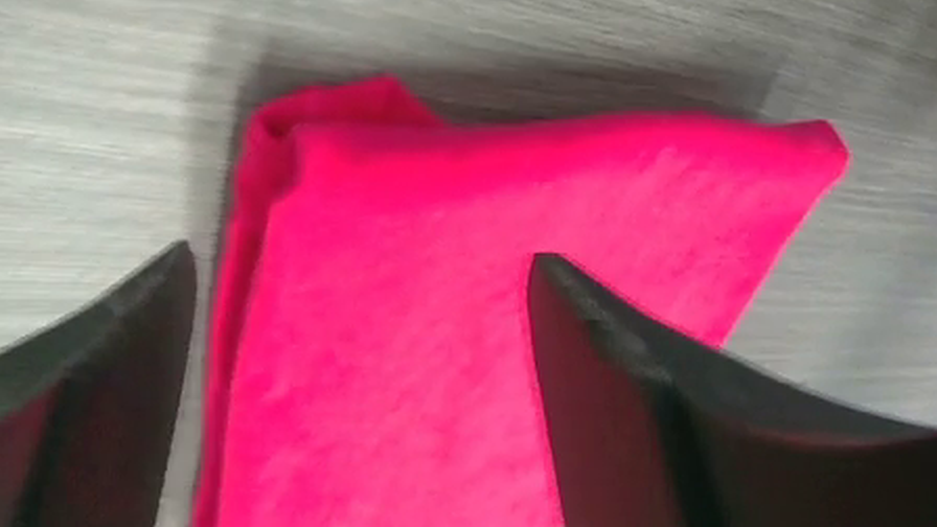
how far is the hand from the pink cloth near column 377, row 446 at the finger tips Around 17.0cm
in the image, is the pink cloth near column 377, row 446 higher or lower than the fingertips Lower
